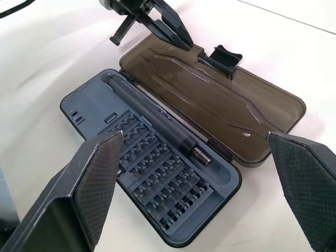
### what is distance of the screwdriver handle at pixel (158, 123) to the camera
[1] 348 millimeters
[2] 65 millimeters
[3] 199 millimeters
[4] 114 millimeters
[3] 199 millimeters

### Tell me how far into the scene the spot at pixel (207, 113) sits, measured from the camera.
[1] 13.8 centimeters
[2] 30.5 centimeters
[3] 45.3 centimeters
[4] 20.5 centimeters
[4] 20.5 centimeters

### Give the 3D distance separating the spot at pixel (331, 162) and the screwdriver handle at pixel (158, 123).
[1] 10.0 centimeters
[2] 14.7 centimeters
[2] 14.7 centimeters

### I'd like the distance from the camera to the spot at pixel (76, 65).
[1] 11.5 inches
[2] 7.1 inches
[1] 11.5 inches

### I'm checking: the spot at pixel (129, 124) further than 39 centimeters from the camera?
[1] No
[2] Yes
[1] No

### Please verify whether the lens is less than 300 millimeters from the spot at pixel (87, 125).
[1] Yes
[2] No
[1] Yes

